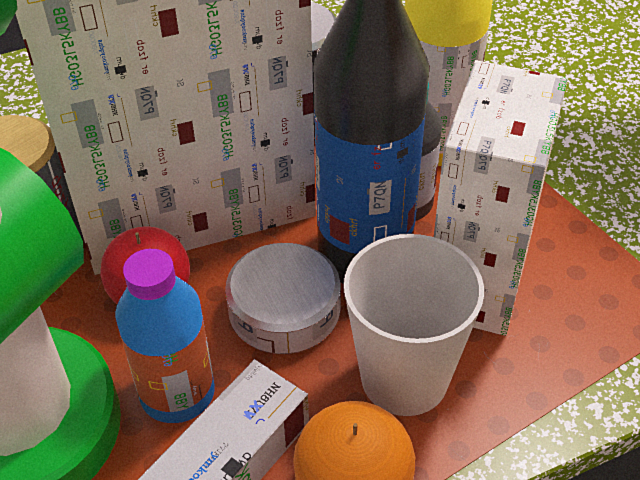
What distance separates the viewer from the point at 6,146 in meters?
0.675

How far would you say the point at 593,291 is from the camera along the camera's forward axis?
2.357 feet

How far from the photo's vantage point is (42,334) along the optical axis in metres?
0.560

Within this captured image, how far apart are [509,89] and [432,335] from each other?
0.182m

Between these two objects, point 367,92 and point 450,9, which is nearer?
point 367,92

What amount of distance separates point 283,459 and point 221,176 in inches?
8.58

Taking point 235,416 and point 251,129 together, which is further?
point 251,129

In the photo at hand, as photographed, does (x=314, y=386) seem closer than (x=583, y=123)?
Yes

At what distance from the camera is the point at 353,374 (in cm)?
67.0

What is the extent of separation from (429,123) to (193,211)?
194 millimetres

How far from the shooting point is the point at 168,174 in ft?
2.251

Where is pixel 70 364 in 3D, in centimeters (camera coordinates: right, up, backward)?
(-17.1, -8.5, -63.7)

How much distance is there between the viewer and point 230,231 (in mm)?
753

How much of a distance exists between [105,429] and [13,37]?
6.556 ft

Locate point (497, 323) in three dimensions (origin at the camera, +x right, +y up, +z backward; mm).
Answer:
(131, -61, -683)

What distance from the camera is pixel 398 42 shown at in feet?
1.883

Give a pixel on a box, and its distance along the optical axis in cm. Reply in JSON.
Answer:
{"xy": [497, 177], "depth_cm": 58.0}

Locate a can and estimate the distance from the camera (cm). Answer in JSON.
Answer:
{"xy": [283, 298], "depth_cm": 67.3}

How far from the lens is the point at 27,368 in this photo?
0.549 meters
